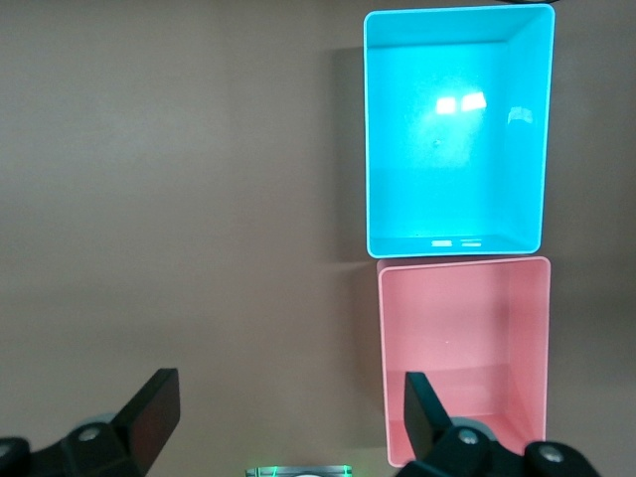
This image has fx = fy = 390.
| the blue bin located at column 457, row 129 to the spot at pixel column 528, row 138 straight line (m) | 0.103 |
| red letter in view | No |
